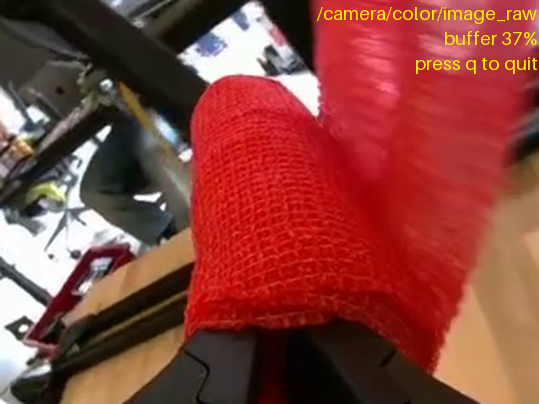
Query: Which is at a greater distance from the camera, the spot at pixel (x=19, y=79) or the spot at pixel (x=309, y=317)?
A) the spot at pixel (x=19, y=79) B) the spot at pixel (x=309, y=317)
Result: A
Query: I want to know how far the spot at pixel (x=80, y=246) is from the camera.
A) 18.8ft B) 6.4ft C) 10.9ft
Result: C
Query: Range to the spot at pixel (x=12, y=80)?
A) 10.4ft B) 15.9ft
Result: A
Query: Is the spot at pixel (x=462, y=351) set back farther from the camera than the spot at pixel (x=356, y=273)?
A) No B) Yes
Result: B
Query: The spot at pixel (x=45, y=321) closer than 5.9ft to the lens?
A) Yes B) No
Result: B
